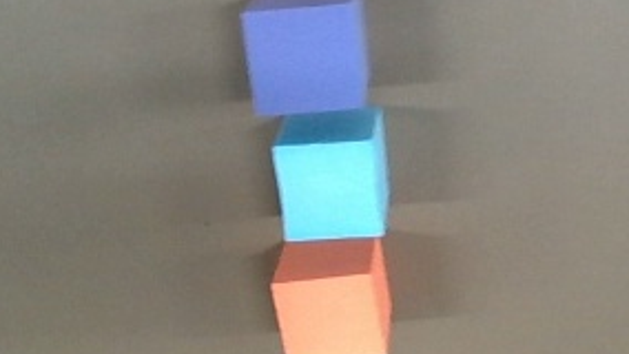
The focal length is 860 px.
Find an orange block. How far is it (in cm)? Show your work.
Position in the image: (328, 284)
Edges: (275, 304), (388, 299)
Size in pixels = √((388 - 275)² + (304 - 299)²) = 113 px
Physical size ≈ 7.0 cm
Distance = focal length × physical size / size in pixels = 860 × 7.0 / 113 = 53.3 cm
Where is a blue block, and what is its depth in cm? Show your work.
Position in the image: (328, 153)
Edges: (277, 180), (387, 171)
Size in pixels = √((387 - 277)² + (180 - 171)²) = 110 px
Physical size ≈ 6.4 cm
Distance = focal length × physical size / size in pixels = 860 × 6.4 / 110 = 50.0 cm
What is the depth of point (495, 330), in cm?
59.2
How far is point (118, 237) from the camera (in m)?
0.583
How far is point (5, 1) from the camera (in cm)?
53.1
